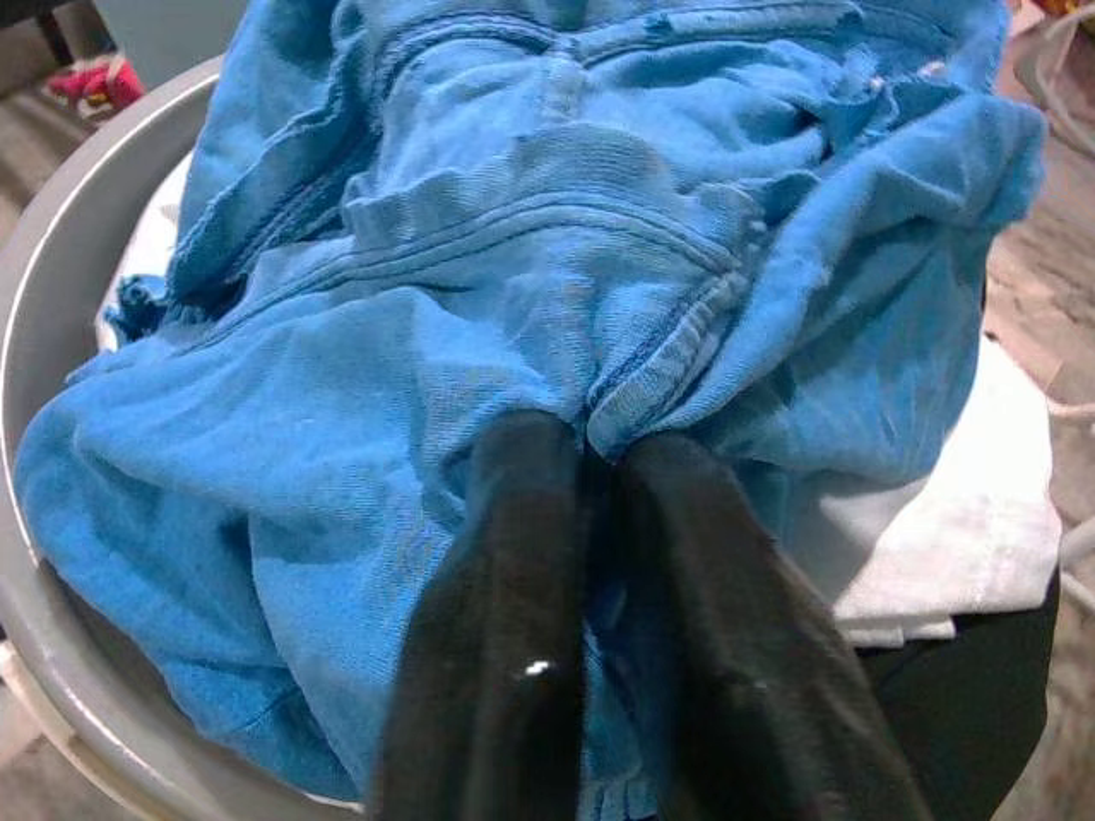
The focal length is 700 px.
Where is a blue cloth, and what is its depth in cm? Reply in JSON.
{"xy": [628, 218], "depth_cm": 10.6}
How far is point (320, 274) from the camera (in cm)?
14.4
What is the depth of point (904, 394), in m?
0.166
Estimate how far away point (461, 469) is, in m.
0.101
